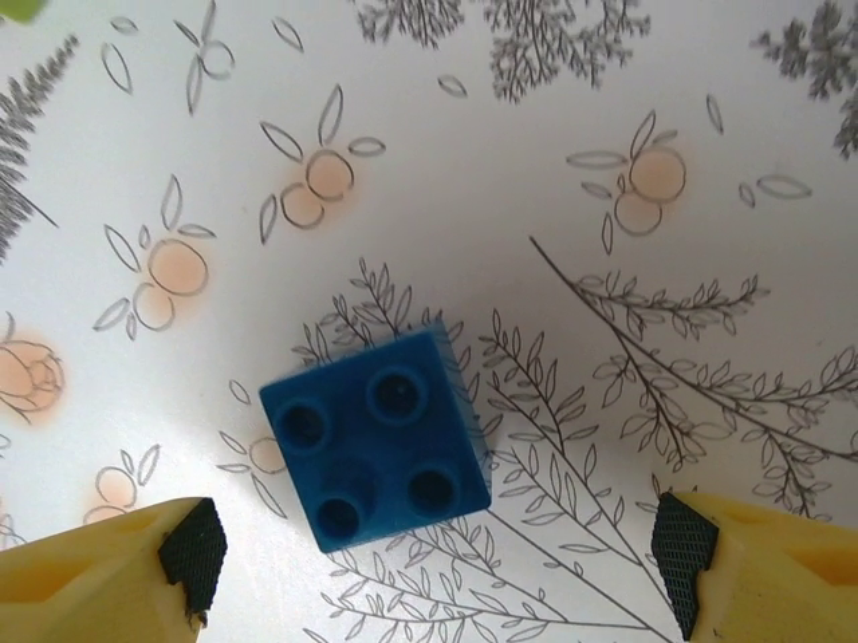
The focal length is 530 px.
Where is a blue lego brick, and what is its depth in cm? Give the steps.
Location: (380, 438)
Edges: (350, 356), (411, 528)
Size in pixels = sqrt((411 - 350)**2 + (528 - 356)**2) = 182 px
True size ~ 3.0 cm
Distance from the camera = focal length * true size / size in pixels = 530 * 3.0 / 182 = 8.7 cm
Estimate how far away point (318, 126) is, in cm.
10.1
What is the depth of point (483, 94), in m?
0.097
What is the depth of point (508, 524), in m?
0.106
